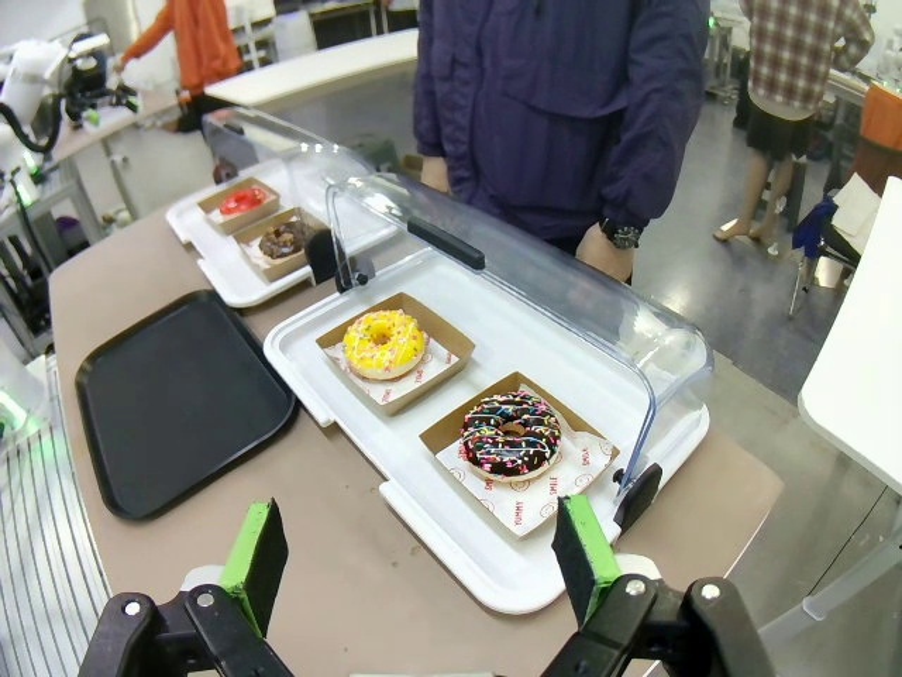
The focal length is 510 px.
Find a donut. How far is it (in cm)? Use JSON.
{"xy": [512, 430], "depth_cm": 45.9}
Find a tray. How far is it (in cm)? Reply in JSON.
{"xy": [179, 395], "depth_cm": 57.6}
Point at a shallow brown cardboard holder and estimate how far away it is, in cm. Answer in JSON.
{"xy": [440, 330], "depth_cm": 59.5}
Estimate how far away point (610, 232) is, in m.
0.731
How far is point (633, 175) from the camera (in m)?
0.654
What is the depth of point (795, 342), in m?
1.759
